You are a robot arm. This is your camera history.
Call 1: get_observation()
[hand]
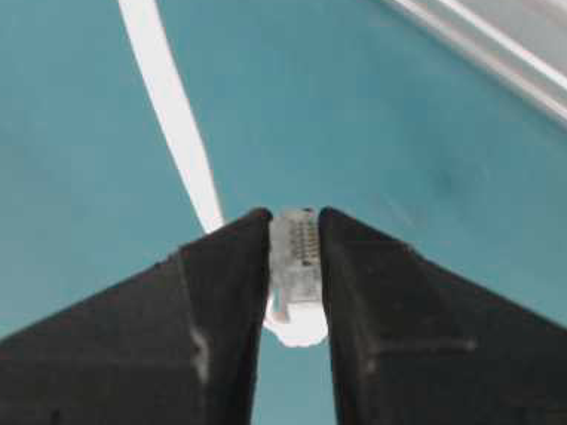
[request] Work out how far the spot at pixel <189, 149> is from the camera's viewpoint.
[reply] 10.2 inches
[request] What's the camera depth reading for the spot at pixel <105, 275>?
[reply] 10.1 inches
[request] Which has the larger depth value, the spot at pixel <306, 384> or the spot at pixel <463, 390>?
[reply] The spot at pixel <306, 384>
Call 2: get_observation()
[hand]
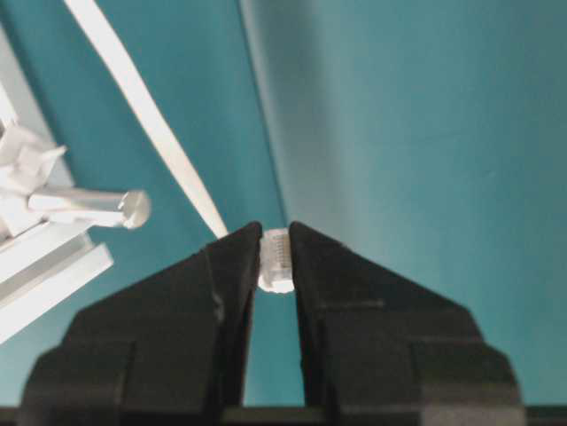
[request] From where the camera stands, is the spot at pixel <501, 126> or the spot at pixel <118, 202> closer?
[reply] The spot at pixel <118, 202>
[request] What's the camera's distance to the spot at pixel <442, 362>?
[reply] 2.9 inches
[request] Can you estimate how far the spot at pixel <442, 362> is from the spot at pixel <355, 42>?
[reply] 10.8 inches
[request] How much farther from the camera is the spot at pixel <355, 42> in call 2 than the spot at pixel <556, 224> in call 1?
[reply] 2.5 inches
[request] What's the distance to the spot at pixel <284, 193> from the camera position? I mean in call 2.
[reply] 14.5 inches
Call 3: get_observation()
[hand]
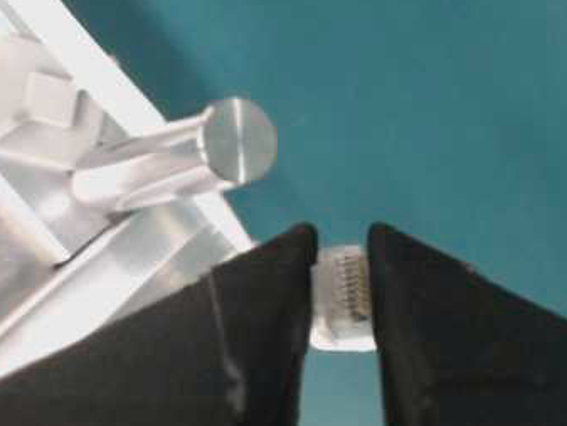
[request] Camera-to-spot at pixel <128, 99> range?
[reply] 7.6 inches
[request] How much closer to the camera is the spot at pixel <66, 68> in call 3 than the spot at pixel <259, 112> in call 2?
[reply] 6.4 inches
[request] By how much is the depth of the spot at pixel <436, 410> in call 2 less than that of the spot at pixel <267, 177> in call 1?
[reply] 7.5 inches
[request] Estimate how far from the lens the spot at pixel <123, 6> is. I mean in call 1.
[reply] 10.3 inches
